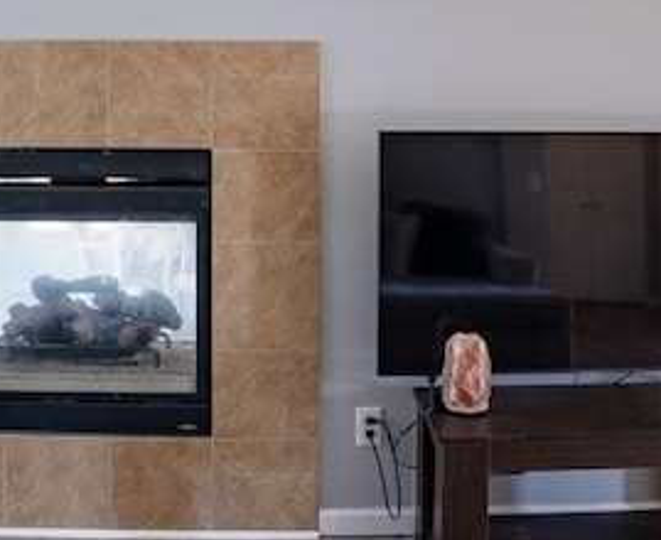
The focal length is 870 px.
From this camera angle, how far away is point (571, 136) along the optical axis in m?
2.51

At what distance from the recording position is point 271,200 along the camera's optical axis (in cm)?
277

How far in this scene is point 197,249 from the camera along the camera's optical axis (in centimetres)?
282

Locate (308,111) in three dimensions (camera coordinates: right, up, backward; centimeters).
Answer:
(-7, 51, -273)

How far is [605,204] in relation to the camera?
254 cm

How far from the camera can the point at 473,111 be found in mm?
2742

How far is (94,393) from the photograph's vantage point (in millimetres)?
2905

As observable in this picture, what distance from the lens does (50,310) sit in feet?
9.72

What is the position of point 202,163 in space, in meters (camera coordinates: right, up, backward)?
(-0.40, 0.35, -2.77)

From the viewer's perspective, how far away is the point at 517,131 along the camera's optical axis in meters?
2.64

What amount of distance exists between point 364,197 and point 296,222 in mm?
234

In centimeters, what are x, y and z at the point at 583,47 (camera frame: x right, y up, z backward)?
(82, 72, -271)

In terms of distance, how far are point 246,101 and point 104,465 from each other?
1238mm

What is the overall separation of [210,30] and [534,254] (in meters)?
1.24

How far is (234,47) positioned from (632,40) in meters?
1.29

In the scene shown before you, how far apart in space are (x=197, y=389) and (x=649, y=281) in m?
1.45

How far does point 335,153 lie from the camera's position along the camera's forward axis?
9.10 feet

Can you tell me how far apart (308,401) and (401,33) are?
1214 mm
